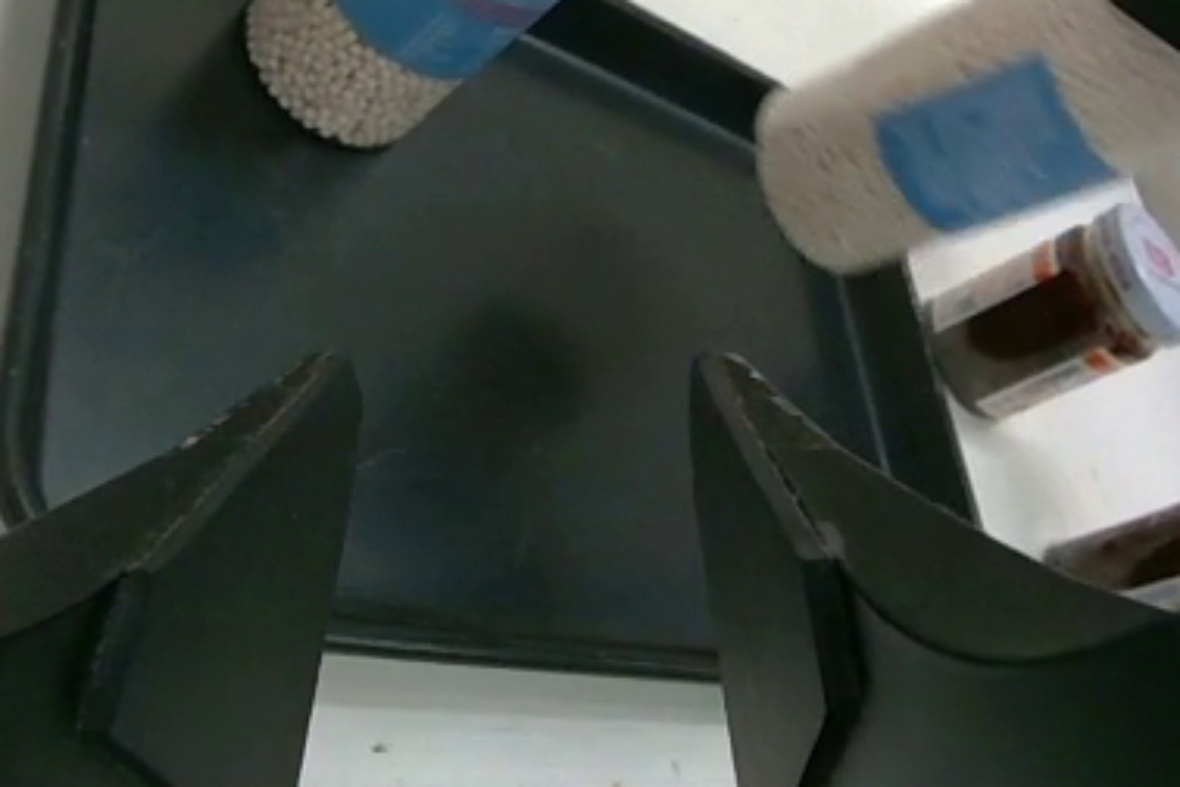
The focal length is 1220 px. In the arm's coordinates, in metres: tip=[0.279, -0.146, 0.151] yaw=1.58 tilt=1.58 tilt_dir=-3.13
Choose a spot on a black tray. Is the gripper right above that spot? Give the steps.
Black tray: pixel (522, 273)
Where the gripper would land: (51, 686)
Offset right in the picture ~ 0.105 m
Offset up in the picture ~ 0.149 m
Picture right, in the arm's axes = (cos(yaw), sin(yaw)) = (cos(1.58), sin(1.58)) = (-0.009, 1.000)
Picture up, in the arm's axes = (-sin(yaw), cos(yaw)) = (-1.000, -0.009)
Move = offset right * picture right + offset up * picture up = 0.105 * (-0.009, 1.000) + 0.149 * (-1.000, -0.009) = (-0.150, 0.104) m
Target = tip + move = (0.279, -0.146) + (-0.150, 0.104) = (0.129, -0.042) m
Distance to move = sqrt((-0.150)**2 + 0.104**2) = 0.183 m
Lined up (within 0.02 m)? 0.183 >= 0.02, so no
